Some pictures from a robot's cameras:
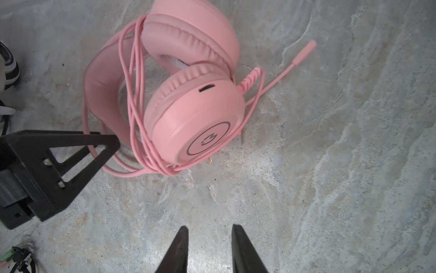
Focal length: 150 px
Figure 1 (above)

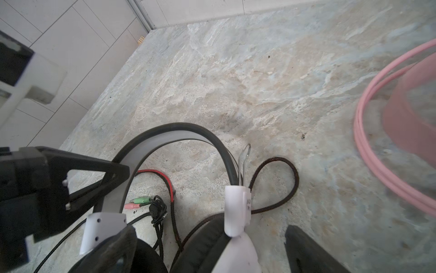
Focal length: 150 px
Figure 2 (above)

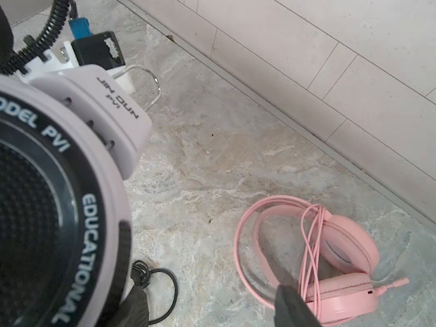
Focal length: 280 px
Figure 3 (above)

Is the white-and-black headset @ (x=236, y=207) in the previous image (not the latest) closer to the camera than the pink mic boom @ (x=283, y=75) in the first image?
Yes
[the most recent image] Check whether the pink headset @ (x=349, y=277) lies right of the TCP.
Yes
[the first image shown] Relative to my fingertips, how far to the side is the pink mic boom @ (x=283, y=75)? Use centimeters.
9.6 to the right
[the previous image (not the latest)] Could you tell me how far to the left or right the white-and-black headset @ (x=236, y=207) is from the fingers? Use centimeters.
1.9 to the right
